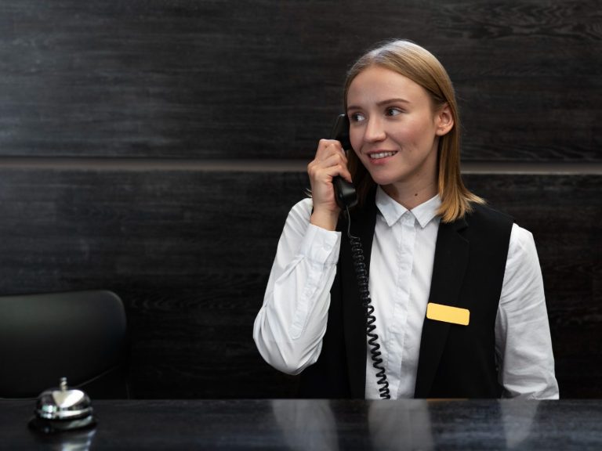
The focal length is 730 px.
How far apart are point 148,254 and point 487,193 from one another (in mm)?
1083

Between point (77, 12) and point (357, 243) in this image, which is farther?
point (77, 12)

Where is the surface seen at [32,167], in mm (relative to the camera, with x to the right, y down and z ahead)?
(-834, -181, 2275)

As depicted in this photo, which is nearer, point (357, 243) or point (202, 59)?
point (357, 243)

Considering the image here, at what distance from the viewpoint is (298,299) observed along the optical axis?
5.18 ft

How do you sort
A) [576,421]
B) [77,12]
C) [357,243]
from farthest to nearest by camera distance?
[77,12], [357,243], [576,421]

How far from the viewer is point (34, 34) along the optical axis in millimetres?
2229

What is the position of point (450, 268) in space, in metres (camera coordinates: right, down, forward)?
(0.34, 0.10, 1.66)

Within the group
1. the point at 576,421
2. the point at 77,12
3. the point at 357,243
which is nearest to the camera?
the point at 576,421

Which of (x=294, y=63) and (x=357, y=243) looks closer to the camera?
(x=357, y=243)

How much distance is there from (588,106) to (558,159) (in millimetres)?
185

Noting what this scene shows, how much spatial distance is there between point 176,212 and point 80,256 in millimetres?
331

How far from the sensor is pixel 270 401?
47.9 inches

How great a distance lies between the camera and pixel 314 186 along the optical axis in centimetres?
171

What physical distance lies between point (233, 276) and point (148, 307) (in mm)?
288

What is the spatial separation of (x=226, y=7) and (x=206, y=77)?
219 mm

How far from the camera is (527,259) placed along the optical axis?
1711 mm

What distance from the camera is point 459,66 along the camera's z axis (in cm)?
226

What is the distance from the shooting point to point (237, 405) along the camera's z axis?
118 centimetres

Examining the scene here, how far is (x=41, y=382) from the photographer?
199 centimetres

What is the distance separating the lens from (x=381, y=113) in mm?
1620

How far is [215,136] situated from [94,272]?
571 millimetres

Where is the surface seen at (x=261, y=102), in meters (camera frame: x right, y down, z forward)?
(-0.12, -0.38, 2.26)
